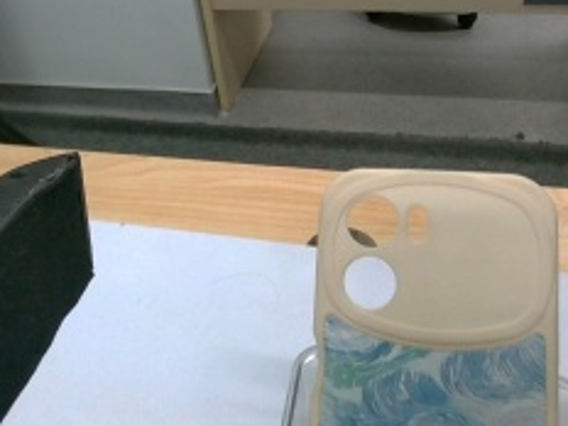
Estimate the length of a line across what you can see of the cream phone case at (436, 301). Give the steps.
Real size ≈ 8.0 cm
Endpoints: (317, 301), (556, 301)
Apparent size = 556 - 317 = 239 px
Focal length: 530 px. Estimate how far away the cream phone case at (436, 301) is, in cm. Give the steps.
Distance from the camera = focal length × real size / apparent size = 530 × 8.0 / 239 = 17.7 cm
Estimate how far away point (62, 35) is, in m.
1.565
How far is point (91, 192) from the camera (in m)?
0.425
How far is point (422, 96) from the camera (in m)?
1.608
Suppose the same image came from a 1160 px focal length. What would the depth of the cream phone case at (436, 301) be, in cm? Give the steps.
Distance from the camera = focal length × real size / apparent size = 1160 × 8.0 / 239 = 38.8 cm
